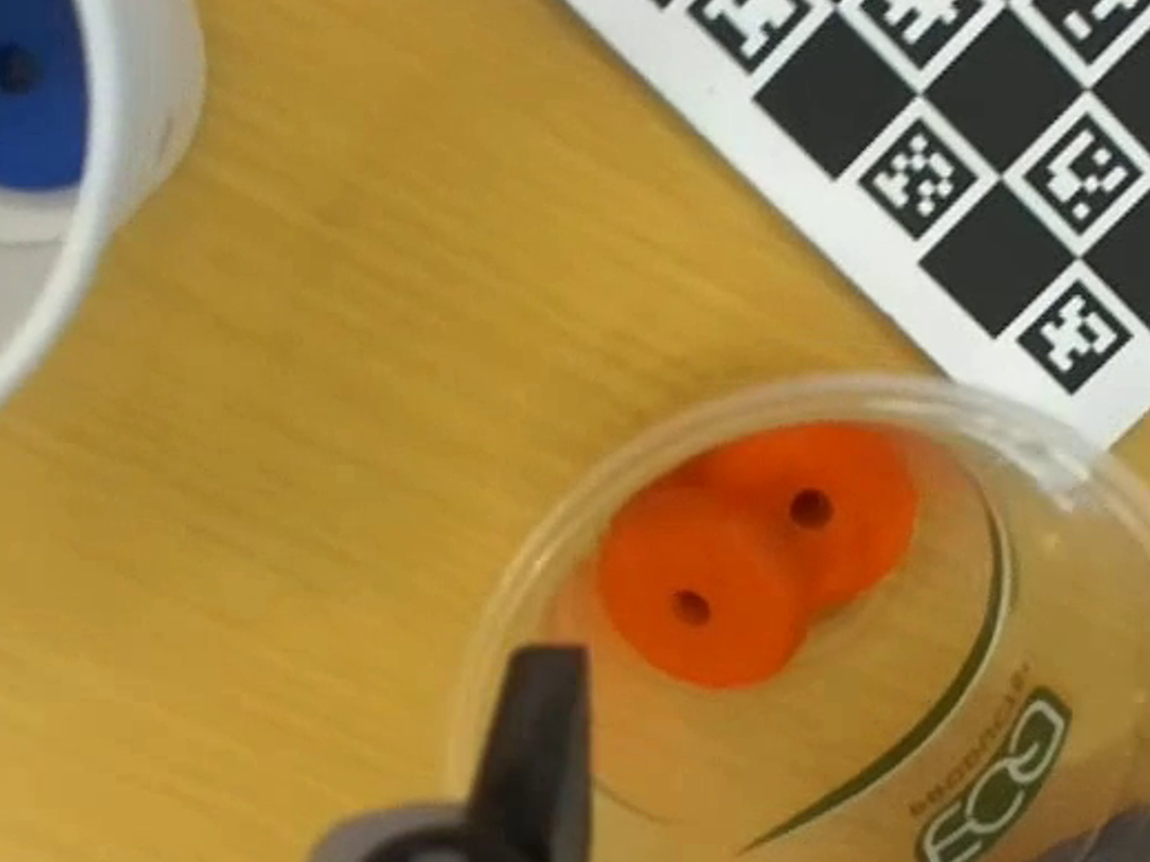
the orange disc at pixel x=703, y=579 depth value - 0.274 meters.
gripper opening for the orange disc at pixel x=703, y=579 - 0.038 meters.
